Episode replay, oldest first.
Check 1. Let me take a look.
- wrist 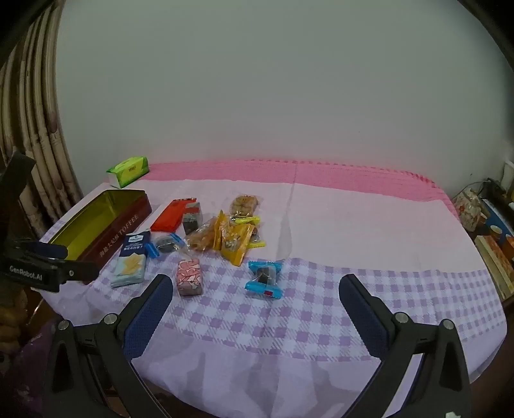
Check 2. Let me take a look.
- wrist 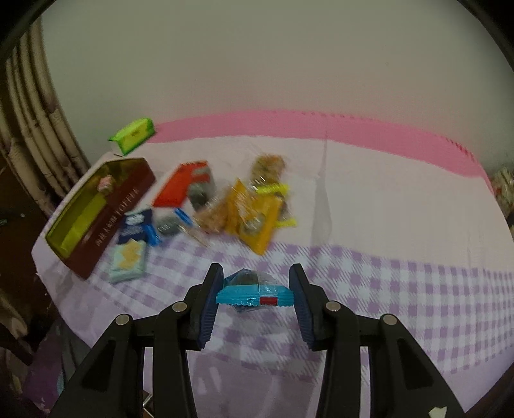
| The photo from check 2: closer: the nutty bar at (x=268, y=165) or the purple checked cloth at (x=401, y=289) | the purple checked cloth |
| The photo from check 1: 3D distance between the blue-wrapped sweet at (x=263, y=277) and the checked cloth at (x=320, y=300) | 8 cm |
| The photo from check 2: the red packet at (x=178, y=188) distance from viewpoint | 29 cm |
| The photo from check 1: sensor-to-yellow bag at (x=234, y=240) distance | 29 cm |
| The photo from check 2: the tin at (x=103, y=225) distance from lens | 24 cm |
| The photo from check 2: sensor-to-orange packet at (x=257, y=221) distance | 22 cm |
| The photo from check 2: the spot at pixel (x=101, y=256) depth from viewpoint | 24 cm |
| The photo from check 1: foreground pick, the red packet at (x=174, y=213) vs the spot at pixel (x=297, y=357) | the spot at pixel (x=297, y=357) |
